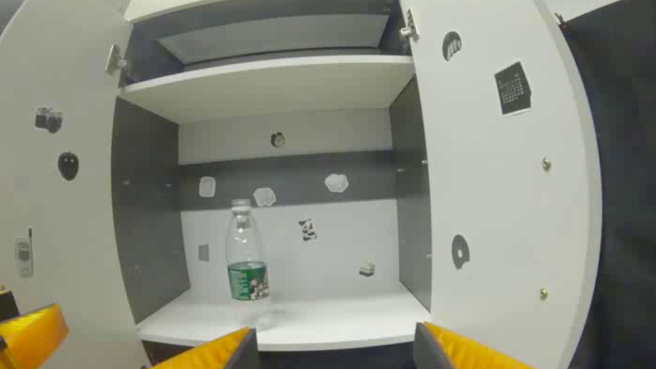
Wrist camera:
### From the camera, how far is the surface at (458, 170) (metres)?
Depth: 0.306 meters.

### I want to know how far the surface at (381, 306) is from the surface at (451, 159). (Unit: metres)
Approximately 0.326 meters.

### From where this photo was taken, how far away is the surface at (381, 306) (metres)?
0.486 meters from the camera.

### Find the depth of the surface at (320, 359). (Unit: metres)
The surface at (320, 359) sits about 0.587 meters away.

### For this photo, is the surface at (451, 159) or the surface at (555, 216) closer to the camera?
That would be the surface at (555, 216).

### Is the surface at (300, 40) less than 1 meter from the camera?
yep

